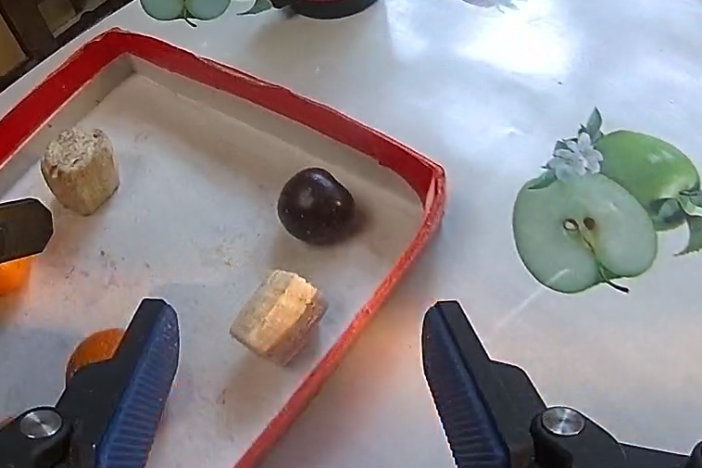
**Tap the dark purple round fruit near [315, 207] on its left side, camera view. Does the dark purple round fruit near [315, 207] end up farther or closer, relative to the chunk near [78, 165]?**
Farther

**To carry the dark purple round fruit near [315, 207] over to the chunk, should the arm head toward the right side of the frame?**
No

